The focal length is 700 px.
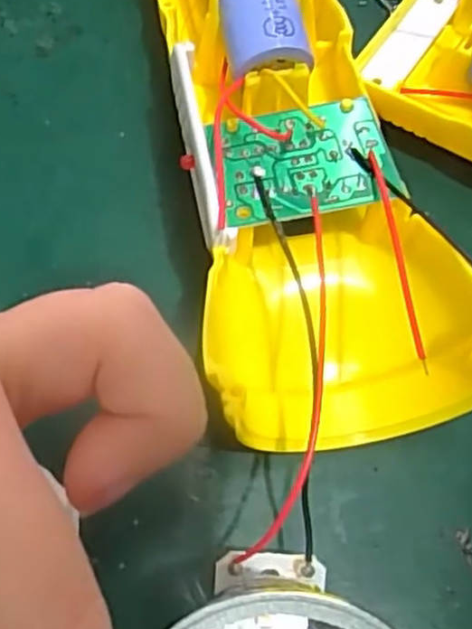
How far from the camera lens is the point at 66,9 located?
186 mm

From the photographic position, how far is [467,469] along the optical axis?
149mm

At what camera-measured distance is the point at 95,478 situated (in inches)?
3.68

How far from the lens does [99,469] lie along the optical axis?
0.093 m

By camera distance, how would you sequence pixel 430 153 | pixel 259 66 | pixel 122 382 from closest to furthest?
pixel 122 382 < pixel 259 66 < pixel 430 153

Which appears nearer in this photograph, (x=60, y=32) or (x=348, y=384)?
(x=348, y=384)

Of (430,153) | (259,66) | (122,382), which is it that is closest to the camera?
(122,382)

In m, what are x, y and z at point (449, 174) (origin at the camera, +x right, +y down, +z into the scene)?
(0.051, -0.034, 0.173)

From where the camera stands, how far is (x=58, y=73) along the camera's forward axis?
0.179m

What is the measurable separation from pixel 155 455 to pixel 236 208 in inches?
2.31

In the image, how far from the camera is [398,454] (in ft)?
0.488

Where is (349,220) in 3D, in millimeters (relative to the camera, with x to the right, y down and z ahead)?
(24, -20, 153)

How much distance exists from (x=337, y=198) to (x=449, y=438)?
5.5cm

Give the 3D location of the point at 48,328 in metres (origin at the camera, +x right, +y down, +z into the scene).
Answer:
(-0.025, 0.002, 0.093)

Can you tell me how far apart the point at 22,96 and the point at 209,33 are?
0.054 meters

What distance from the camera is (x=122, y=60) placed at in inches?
7.15

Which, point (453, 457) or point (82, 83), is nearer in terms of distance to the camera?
point (453, 457)

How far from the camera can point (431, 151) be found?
0.567 ft

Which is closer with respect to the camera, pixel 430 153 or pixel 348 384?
pixel 348 384

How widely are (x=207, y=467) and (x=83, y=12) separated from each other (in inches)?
4.99

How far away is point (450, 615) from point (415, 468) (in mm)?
27

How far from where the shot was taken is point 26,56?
18.0cm
